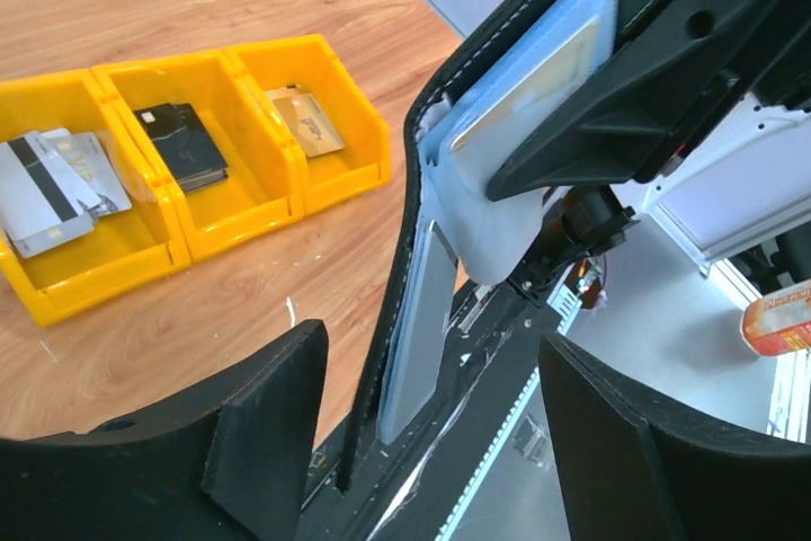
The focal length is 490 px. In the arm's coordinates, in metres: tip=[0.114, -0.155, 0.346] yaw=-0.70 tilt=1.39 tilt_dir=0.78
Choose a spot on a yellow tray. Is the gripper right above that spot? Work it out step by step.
Yellow tray: pixel (8, 100)
Going straight down, the gripper lands at: (262, 461)
Offset right in the picture: about -0.251 m
Offset up in the picture: about 0.239 m
Picture right, in the arm's axes = (cos(yaw), sin(yaw)) = (cos(-0.70), sin(-0.70)) = (0.765, -0.644)
Picture up, in the arm's axes = (-sin(yaw), cos(yaw)) = (0.644, 0.765)
Move = offset right * picture right + offset up * picture up = -0.251 * (0.765, -0.644) + 0.239 * (0.644, 0.765) = (-0.038, 0.344) m
Goal = tip + move = (0.114, -0.155) + (-0.038, 0.344) = (0.076, 0.189) m
Distance to move = sqrt((-0.038)^2 + 0.344^2) = 0.346 m
Lined up (within 0.02 m)? 0.346 >= 0.02, so no
